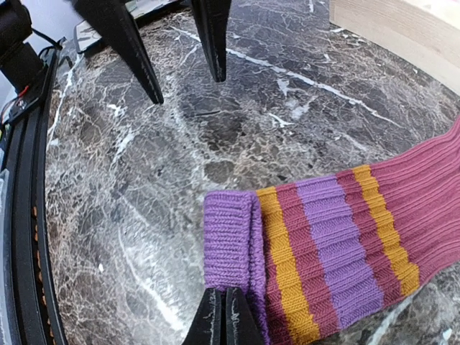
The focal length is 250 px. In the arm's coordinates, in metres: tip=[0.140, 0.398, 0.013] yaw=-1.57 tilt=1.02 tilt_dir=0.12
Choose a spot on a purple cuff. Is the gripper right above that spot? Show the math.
Purple cuff: at (233, 242)
Where the gripper would land: (224, 297)
Offset right in the picture ≈ 0.006 m
Offset up in the picture ≈ 0.022 m
Picture right, in the arm's axes = (cos(yaw), sin(yaw)) = (cos(-1.57), sin(-1.57)) = (0.001, -1.000)
Picture up, in the arm's axes = (-sin(yaw), cos(yaw)) = (1.000, 0.001)
Move = offset right × picture right + offset up × picture up = 0.006 × (0.001, -1.000) + 0.022 × (1.000, 0.001) = (0.022, -0.006) m
Target = tip + move = (0.140, 0.398) + (0.022, -0.006) = (0.162, 0.392) m
Length of the move = √(0.022² + (-0.006)²) = 0.023 m
Lined up (within 0.02 m)? 0.023 ≥ 0.02, so no
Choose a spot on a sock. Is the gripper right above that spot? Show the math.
Sock: at (321, 251)
Where the gripper would land: (224, 297)
Offset right in the picture ≈ 0.042 m
Offset up in the picture ≈ 0.016 m
Picture right, in the arm's axes = (cos(yaw), sin(yaw)) = (cos(-1.57), sin(-1.57)) = (0.001, -1.000)
Picture up, in the arm's axes = (-sin(yaw), cos(yaw)) = (1.000, 0.001)
Move = offset right × picture right + offset up × picture up = 0.042 × (0.001, -1.000) + 0.016 × (1.000, 0.001) = (0.016, -0.042) m
Target = tip + move = (0.140, 0.398) + (0.016, -0.042) = (0.156, 0.356) m
Length of the move = √(0.016² + (-0.042)²) = 0.045 m
Lined up (within 0.02 m)? 0.045 ≥ 0.02, so no
